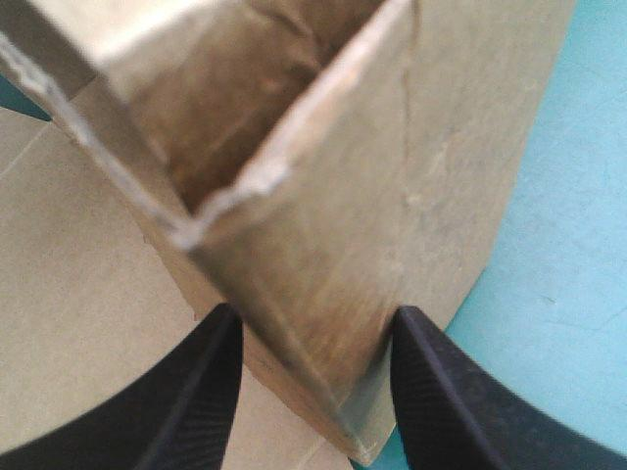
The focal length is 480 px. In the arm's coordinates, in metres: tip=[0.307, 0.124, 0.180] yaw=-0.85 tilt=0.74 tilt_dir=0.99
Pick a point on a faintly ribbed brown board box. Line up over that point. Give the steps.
Faintly ribbed brown board box: pixel (375, 214)
Going straight down, the gripper lands at: (317, 339)
Error right in the image ≈ 0.019 m
Error up in the image ≈ 0.018 m
Image right, in the arm's axes = (cos(yaw), sin(yaw)) = (cos(-0.85), sin(-0.85)) = (0.660, -0.751)
Image up, in the arm's axes = (-sin(yaw), cos(yaw)) = (0.751, 0.660)
Move = error right * image right + error up * image up = 0.019 * (0.660, -0.751) + 0.018 * (0.751, 0.660) = (0.026, -0.002) m
Target = tip + move = (0.307, 0.124) + (0.026, -0.002) = (0.333, 0.122) m
Distance to move = sqrt(0.026^2 + (-0.002)^2) = 0.026 m
Lined up before the move (within 0.02 m)? 0.026 >= 0.02, so no
